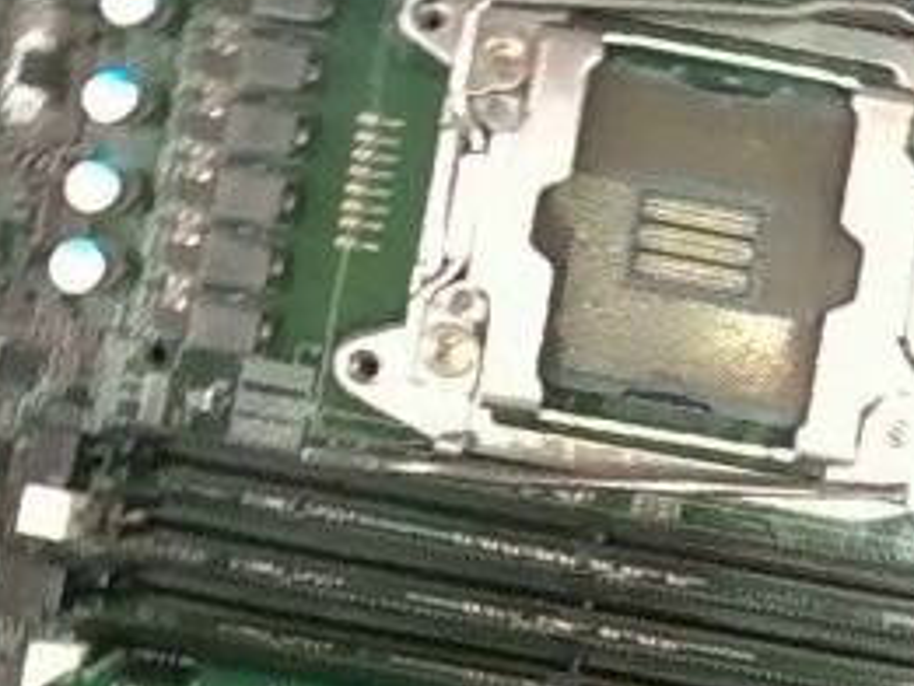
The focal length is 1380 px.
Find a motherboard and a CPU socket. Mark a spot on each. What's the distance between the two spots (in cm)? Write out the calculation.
Motherboard: at (460, 201), depth ≈ 21.2 cm
CPU socket: at (695, 260), depth ≈ 21.4 cm
Offset in the image plane ≈ 3.7 cm
Depth offset = 21.4 - 21.2 = 0.2 cm
Total distance = sqrt(offset in the image plane^2 + depth offset^2) = sqrt(3.7^2 + 0.2^2) = 3.7 cm
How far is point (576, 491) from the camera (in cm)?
21.4
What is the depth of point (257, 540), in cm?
21.1
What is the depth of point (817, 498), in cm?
21.4
